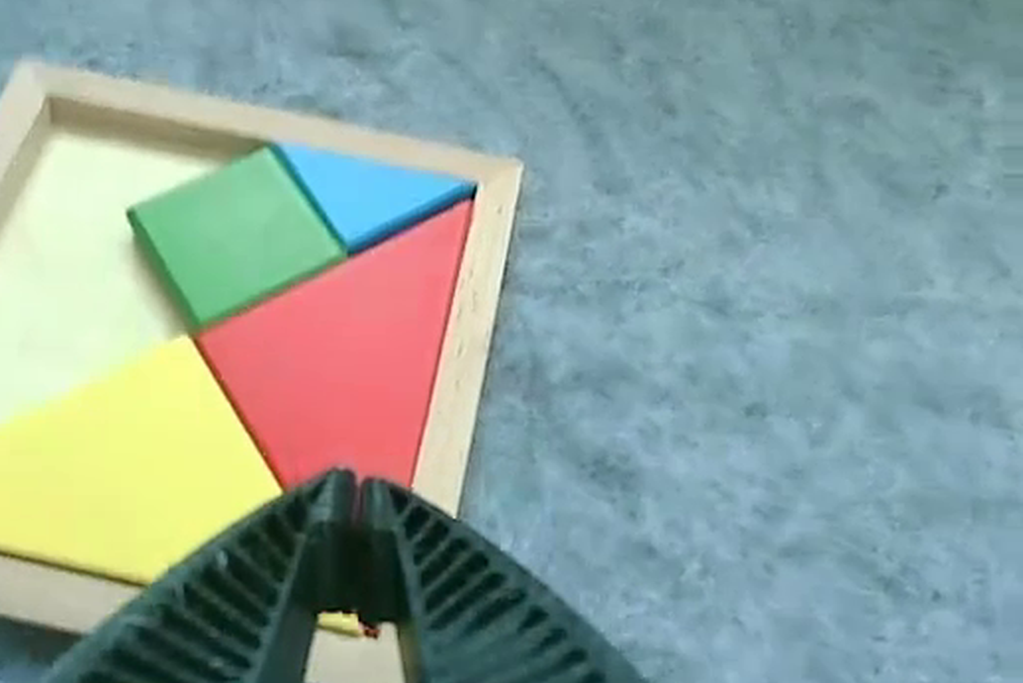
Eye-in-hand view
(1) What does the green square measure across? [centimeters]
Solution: My estimate is 3.5 centimetres.
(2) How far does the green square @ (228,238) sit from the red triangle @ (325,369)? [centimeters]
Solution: Looks like 3.7 centimetres.
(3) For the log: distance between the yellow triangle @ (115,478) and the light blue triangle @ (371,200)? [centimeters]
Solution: Best guess: 7.9 centimetres.
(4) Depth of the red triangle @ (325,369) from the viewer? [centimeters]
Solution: It's 17.6 centimetres away.
